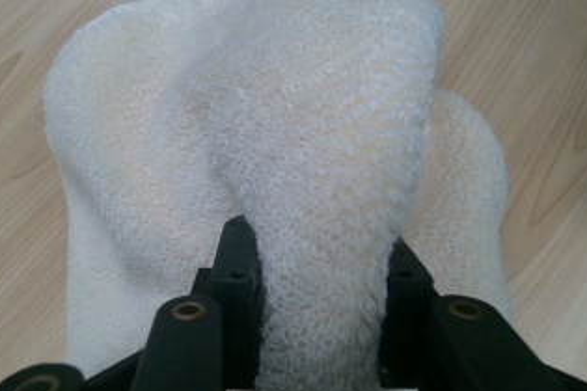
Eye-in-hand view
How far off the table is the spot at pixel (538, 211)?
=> Relative to the table, the height of the spot at pixel (538, 211) is 0.0 centimetres.
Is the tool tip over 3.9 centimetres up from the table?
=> yes
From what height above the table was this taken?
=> The camera is 19.7 centimetres above the table.
